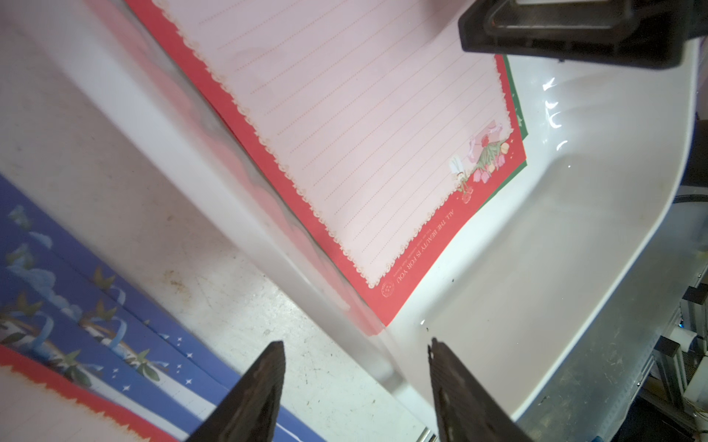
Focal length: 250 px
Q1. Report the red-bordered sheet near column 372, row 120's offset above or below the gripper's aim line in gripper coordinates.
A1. up 2.8 inches

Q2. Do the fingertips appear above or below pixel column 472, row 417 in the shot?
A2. above

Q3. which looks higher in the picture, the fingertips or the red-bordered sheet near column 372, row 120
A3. the red-bordered sheet near column 372, row 120

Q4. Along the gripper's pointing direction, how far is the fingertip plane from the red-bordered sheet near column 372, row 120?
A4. 3.4 inches

